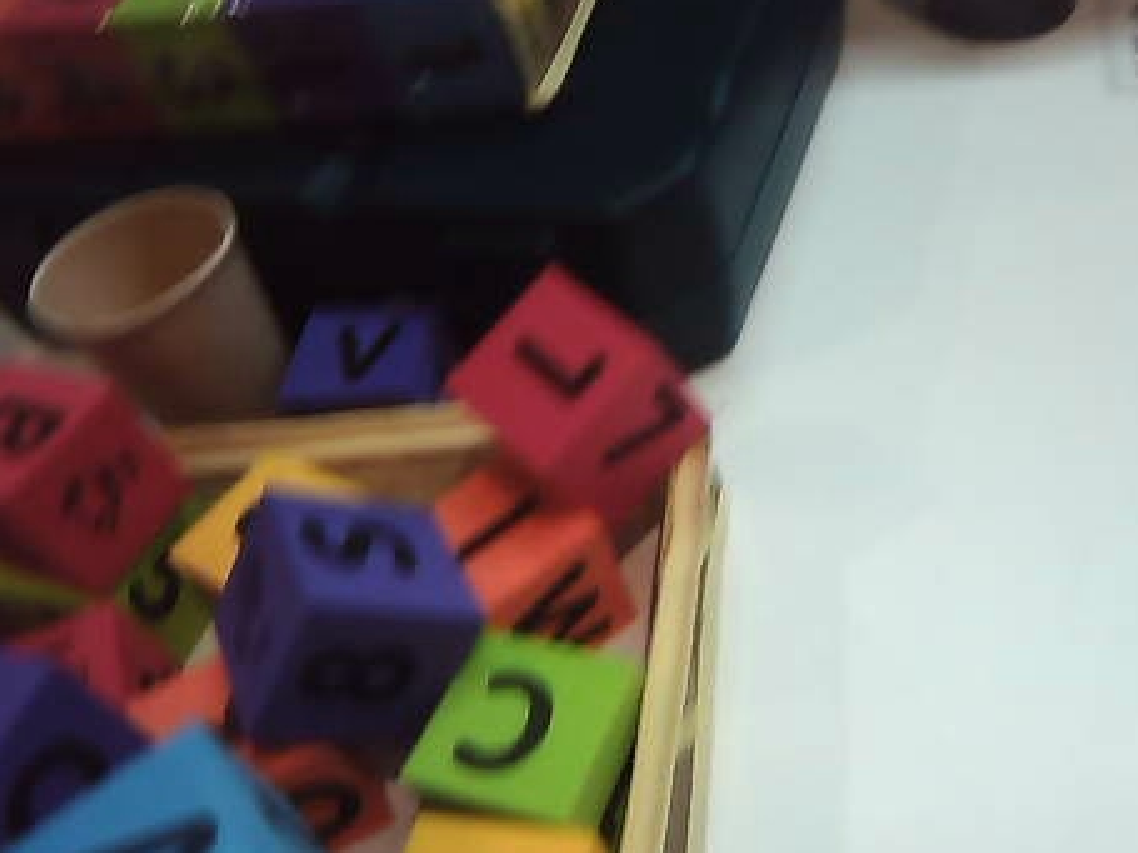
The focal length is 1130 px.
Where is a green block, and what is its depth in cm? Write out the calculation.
Location: (528, 734)
Edges: (439, 708), (628, 748)
Size in pixels = √((628 - 439)² + (748 - 708)²) = 193 px
Actual size ≈ 5.5 cm
Distance = focal length × actual size / size in pixels = 1130 × 5.5 / 193 = 32.2 cm
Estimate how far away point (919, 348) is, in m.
0.444
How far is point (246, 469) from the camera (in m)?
0.404
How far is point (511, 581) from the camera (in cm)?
33.9
